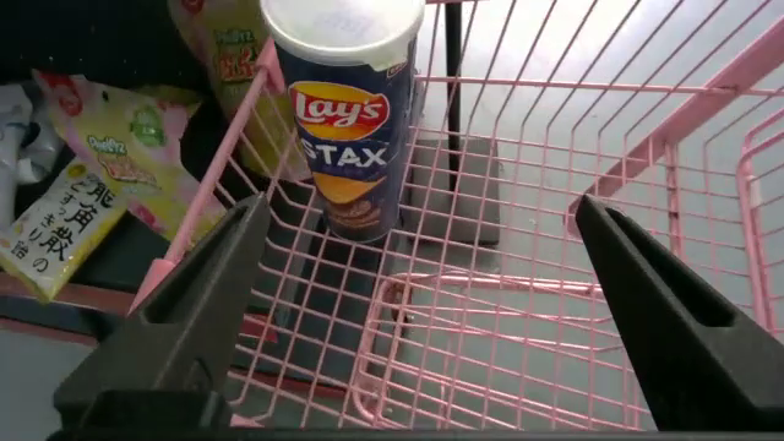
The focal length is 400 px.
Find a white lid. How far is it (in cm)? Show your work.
Position in the image: (338, 32)
Edge pixels: (272, 35), (414, 35)
Size in pixels = 414 − 272 = 142 px
Real size ≈ 5.8 cm
Distance from the camera = focal length × real size / size in pixels = 400 × 5.8 / 142 = 16.3 cm
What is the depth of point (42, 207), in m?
0.494
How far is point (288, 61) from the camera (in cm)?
17.2
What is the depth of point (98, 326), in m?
0.882
